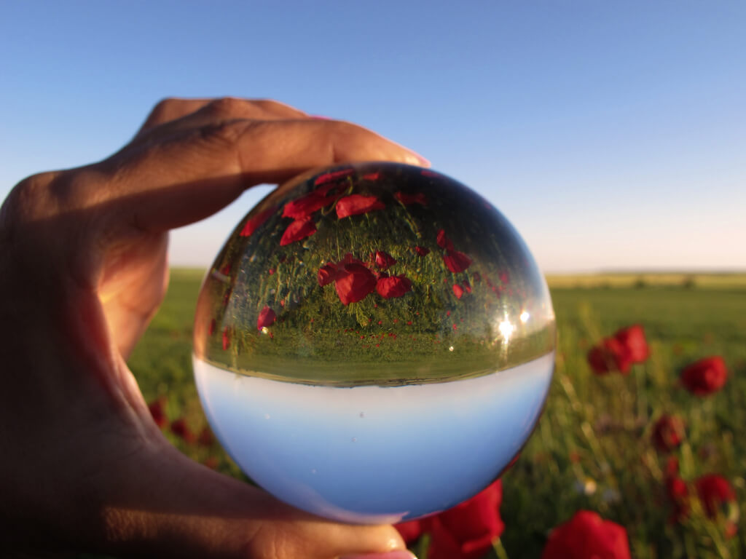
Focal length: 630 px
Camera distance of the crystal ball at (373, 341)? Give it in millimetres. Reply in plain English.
The camera is 131 mm from the crystal ball at (373, 341).
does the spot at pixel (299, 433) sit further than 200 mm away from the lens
No.
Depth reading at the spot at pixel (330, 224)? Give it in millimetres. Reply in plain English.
I'd say 140 mm.
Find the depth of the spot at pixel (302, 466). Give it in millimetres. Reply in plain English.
About 140 mm.
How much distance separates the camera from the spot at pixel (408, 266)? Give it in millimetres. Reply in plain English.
Looks like 134 mm.
